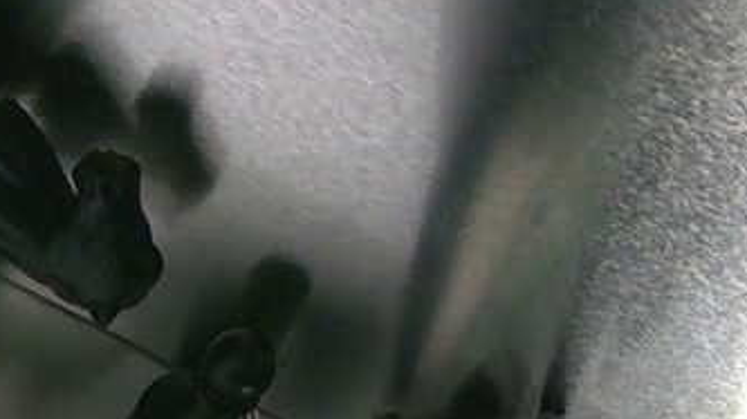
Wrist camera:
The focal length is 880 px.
1. To drag the knight @ (95, 229) toward the middle of the image, which side of it do you hold, left or right?
Right.
2. If each object's y is its pixel distance from the top edge of the image, which is farther from zero, the pawn @ (207, 408) or the knight @ (95, 229)?
The pawn.
3. Ignoring the half of the frame that the pawn @ (207, 408) is in, which half remains to look at, left or right?
Right.
